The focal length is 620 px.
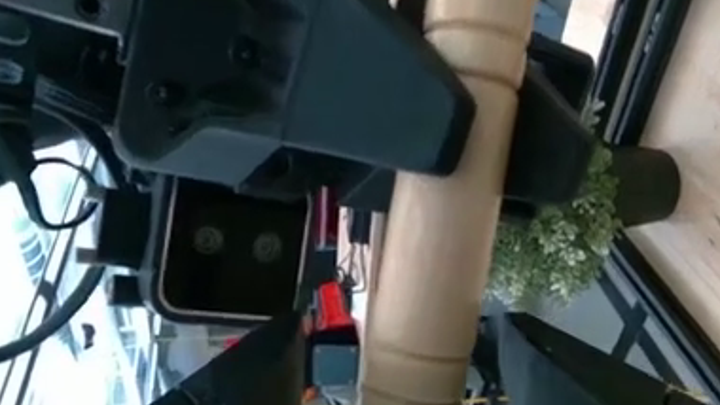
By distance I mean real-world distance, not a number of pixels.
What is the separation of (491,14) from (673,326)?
50.2cm

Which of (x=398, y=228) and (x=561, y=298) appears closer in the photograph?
(x=398, y=228)

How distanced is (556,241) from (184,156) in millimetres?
379

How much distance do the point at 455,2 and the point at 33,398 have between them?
4453 millimetres

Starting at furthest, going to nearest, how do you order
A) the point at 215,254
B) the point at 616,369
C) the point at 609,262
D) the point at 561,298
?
the point at 609,262 → the point at 561,298 → the point at 215,254 → the point at 616,369

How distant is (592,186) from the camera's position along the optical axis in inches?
17.71

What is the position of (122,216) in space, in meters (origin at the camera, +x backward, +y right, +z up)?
(-0.179, -0.070, -0.004)

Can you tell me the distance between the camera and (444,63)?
0.290 feet

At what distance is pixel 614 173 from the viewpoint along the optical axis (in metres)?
0.51

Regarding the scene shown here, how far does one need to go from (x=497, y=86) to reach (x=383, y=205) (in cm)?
6.6

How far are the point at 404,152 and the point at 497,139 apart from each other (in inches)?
0.58

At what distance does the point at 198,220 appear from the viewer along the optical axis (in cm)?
17.3

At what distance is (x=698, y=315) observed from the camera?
19.81 inches

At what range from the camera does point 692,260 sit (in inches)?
20.03

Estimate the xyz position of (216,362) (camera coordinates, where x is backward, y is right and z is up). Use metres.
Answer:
(-0.083, -0.020, -0.022)

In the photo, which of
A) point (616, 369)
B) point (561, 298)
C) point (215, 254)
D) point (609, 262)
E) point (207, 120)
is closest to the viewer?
point (616, 369)

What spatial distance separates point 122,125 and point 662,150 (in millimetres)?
524

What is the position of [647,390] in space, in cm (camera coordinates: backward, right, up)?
(-7.3, 3.4, -2.3)

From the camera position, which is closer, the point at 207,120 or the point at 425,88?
the point at 425,88

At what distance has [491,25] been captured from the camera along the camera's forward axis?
0.09 metres

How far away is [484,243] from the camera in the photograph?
94 millimetres

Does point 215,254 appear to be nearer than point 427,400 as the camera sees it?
No

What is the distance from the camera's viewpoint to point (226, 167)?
13.4 cm
